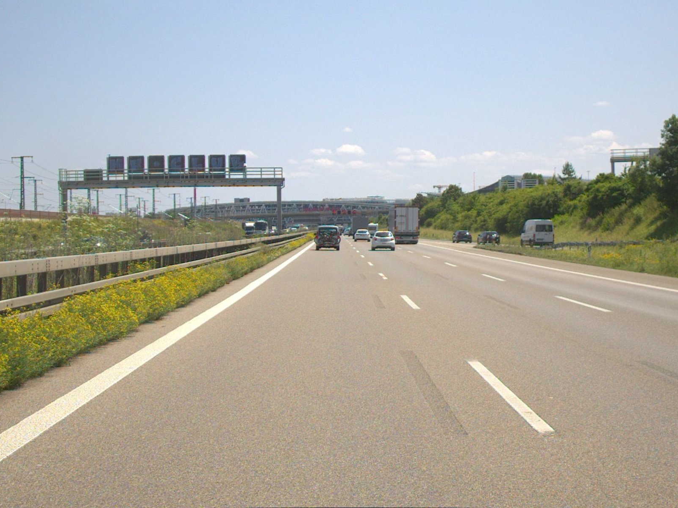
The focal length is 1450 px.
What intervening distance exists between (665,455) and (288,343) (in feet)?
32.2

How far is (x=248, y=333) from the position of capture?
20.9 metres

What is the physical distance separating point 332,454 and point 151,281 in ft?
48.0

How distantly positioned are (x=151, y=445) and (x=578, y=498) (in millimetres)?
3380

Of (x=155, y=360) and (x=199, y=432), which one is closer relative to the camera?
(x=199, y=432)

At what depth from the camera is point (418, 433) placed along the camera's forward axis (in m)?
10.9

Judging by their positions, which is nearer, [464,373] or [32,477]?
[32,477]

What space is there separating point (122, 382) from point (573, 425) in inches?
194

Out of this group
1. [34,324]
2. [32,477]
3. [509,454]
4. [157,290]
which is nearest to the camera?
[32,477]

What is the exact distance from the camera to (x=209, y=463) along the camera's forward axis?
943 cm

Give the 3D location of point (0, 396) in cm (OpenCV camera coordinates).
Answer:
(-297, 125, 1274)

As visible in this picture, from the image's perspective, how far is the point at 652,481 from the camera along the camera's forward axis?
888cm

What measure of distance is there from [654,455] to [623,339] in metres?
10.8

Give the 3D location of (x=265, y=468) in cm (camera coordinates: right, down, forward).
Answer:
(-46, 136, 926)

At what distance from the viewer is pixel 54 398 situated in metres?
12.9

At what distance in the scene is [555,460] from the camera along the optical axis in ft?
31.7

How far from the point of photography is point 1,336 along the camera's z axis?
13.4 m

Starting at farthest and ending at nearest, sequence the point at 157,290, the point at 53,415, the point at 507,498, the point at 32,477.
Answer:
1. the point at 157,290
2. the point at 53,415
3. the point at 32,477
4. the point at 507,498

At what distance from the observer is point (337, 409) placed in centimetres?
1233

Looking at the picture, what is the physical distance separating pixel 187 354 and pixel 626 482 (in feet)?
30.8

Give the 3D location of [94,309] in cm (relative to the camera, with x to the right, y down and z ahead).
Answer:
(-313, 70, 1857)

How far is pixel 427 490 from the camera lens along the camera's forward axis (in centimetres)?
842

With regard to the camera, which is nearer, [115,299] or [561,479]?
[561,479]
